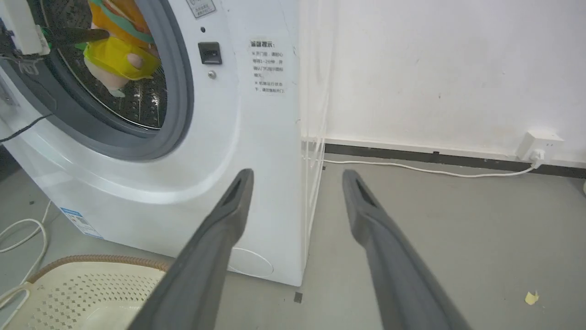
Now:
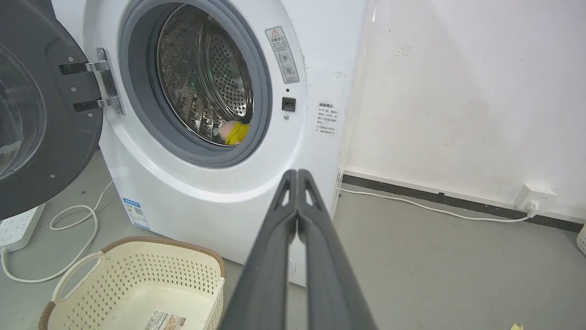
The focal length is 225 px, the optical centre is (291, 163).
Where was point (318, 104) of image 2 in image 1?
[250, 44]
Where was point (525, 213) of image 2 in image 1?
[529, 164]
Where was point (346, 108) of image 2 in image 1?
[295, 45]
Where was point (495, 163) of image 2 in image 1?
[495, 111]
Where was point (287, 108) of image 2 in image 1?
[210, 60]
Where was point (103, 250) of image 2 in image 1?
[30, 280]
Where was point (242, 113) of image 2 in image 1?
hidden
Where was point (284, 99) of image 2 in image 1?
[201, 46]
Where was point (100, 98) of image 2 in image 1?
out of view
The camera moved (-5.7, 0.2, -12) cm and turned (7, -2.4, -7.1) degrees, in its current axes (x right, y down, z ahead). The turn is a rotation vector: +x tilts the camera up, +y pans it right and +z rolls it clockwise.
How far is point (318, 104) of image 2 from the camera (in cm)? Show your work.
Match in image 1: (250, 44)
Lens distortion: small
Without the rotation = (250, 44) rotated by (-7, 2.4, 7.1) degrees = (274, 74)
Parallax in x = 274 - 318 = -44 px
Pixels from centre = 274 - 291 = -17 px
Depth = (focal length * move right - pixels from centre * move ahead) / parallax = (225 * (-5.7) - (-17) * (-12)) / (-44) = (-1282.5 - 204) / (-44) = -1486.5 / (-44) = 33.8 cm
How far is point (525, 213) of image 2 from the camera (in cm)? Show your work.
Match in image 1: (529, 164)
Lens distortion: too large to triangulate
Depth by eye ≈ 79.3 cm
